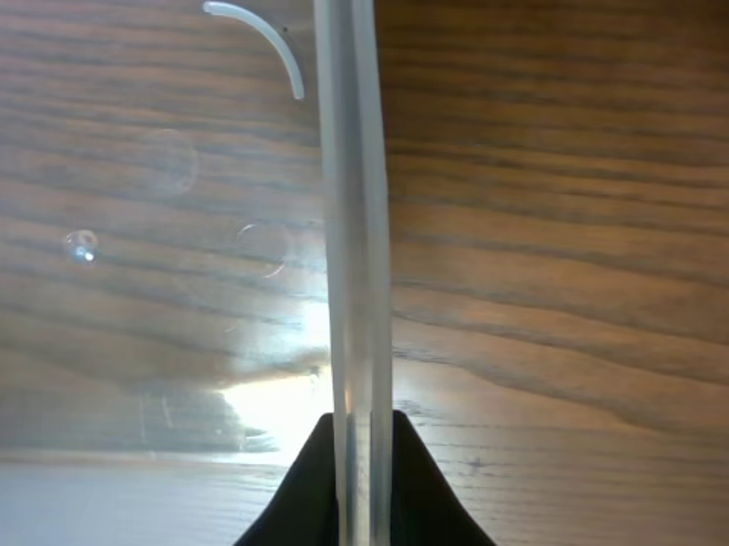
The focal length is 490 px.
<question>Determine whether the spot at pixel (407, 467) is positioned farther from the camera than the spot at pixel (309, 390).</question>
<answer>No.</answer>
<question>Determine whether the spot at pixel (265, 373) is positioned farther from the camera than the spot at pixel (413, 446).</question>
<answer>Yes.</answer>
<question>Report the depth value at the spot at pixel (713, 140). A rough figure will do.</question>
<answer>0.15 m from the camera.</answer>
